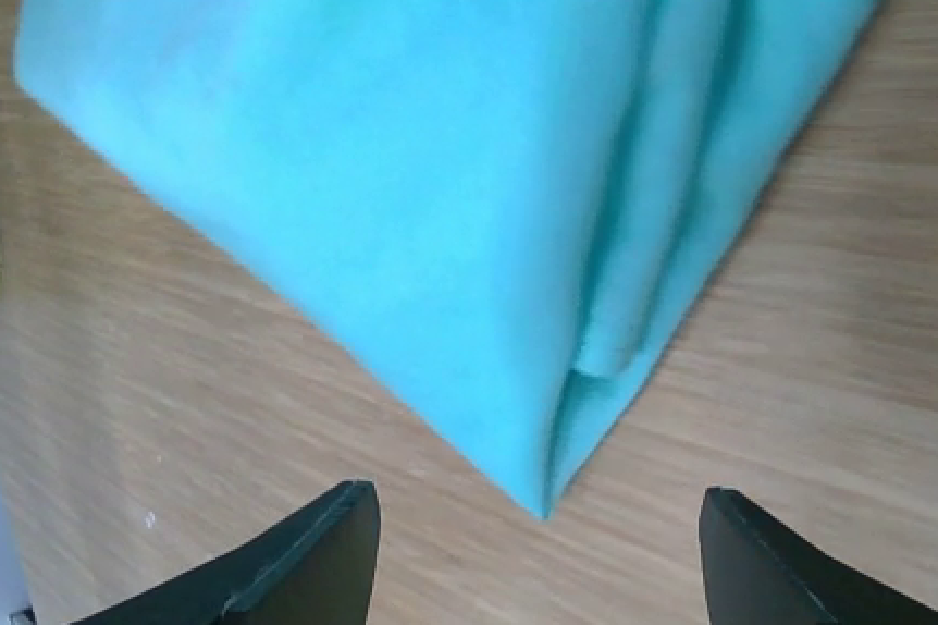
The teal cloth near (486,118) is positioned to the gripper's left.
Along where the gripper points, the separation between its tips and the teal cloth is 0.069 m.
